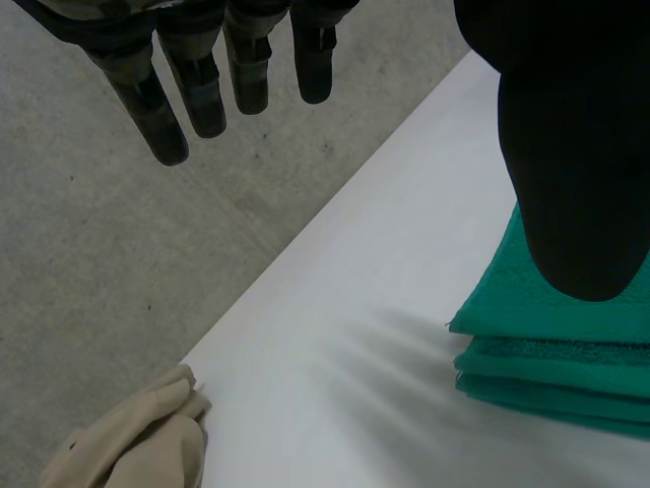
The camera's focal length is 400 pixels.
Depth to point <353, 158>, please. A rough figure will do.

780 mm

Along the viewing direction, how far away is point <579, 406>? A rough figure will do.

178 mm

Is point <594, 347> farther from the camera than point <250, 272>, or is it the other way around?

point <250, 272>

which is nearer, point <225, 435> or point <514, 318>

point <514, 318>

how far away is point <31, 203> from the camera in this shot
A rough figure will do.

574 mm

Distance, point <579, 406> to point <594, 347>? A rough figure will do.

27 mm

